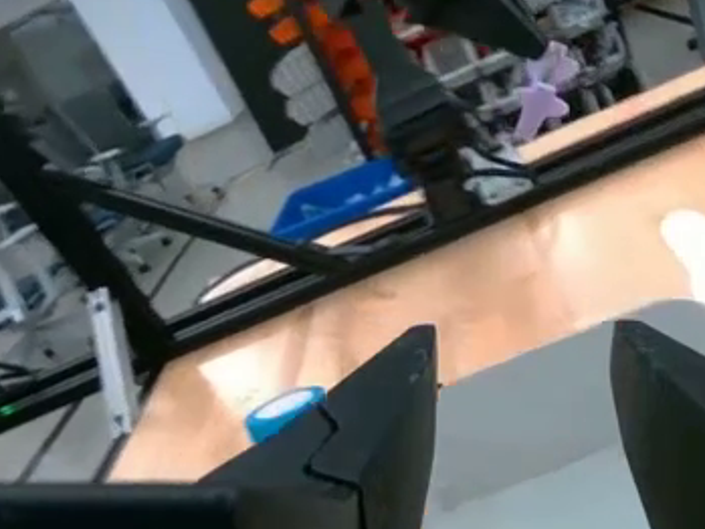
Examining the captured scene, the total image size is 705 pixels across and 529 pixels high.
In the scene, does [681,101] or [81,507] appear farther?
[681,101]

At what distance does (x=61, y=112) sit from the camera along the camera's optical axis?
473.7cm

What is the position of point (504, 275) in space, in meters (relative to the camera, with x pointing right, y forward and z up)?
(0.137, 0.573, -0.010)

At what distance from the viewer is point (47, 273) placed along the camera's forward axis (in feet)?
11.843

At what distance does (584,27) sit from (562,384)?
2.026 m

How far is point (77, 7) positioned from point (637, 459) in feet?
17.132

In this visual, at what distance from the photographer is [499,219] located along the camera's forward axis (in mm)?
666

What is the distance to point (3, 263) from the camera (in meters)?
3.450

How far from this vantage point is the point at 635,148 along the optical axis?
24.40 inches

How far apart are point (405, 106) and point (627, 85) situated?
187.4 centimetres

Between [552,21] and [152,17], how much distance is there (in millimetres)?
3406

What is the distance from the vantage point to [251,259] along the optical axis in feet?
2.889

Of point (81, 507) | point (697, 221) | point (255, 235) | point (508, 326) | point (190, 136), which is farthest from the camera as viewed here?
point (190, 136)

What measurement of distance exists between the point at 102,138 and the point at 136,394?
4.468 m

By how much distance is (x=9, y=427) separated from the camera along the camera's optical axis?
82.3 centimetres

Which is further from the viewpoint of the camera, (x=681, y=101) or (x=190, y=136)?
(x=190, y=136)

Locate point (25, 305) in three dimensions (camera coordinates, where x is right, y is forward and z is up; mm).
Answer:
(-1552, 3439, -192)

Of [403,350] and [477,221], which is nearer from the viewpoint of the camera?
[403,350]

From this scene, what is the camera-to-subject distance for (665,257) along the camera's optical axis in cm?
47.5

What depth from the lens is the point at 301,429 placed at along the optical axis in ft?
0.233

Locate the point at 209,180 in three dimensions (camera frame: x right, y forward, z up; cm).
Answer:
(-96.0, 467.7, 58.3)

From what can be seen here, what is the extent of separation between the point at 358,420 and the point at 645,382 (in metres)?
0.041

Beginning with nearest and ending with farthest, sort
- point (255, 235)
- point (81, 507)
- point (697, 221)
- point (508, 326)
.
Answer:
point (81, 507) < point (697, 221) < point (508, 326) < point (255, 235)
